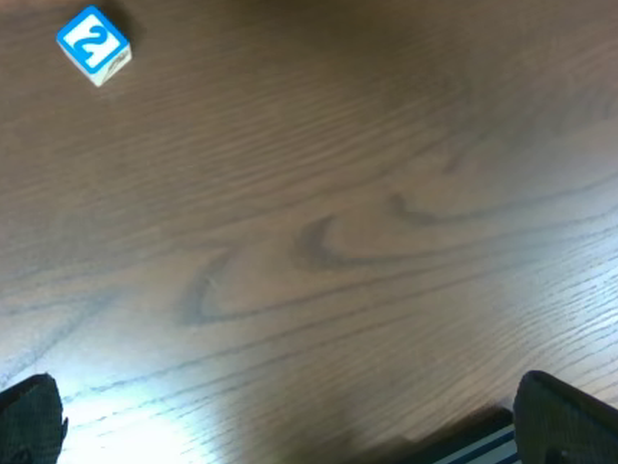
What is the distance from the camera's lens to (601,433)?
0.070 metres

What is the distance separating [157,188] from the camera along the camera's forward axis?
0.307 m

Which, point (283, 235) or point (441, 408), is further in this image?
point (441, 408)

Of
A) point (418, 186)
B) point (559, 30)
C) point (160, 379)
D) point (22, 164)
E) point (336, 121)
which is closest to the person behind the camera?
point (22, 164)

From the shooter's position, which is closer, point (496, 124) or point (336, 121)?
point (336, 121)

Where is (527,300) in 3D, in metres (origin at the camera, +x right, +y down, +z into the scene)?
(0.185, 0.058, 0.405)

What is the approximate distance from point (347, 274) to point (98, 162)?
0.191 metres

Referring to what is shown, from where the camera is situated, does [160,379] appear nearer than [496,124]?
Yes

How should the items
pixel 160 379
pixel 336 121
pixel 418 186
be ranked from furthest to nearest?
pixel 418 186, pixel 336 121, pixel 160 379

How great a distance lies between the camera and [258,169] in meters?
0.327

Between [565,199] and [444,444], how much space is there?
9.03 inches

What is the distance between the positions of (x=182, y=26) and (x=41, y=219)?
0.155 meters

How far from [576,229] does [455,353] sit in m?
0.153

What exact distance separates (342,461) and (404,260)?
16.4 centimetres

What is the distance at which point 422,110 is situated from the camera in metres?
0.363

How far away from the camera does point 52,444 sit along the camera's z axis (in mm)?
90

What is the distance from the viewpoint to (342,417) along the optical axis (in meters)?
0.359

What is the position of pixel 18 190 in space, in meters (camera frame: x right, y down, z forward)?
(-0.182, -0.026, 0.281)

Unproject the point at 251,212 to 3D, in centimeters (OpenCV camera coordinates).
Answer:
(-4.1, -1.4, 32.8)

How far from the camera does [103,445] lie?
0.306m

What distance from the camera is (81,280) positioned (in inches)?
11.66

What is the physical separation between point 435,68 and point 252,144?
0.155 meters

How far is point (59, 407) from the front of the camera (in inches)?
3.66
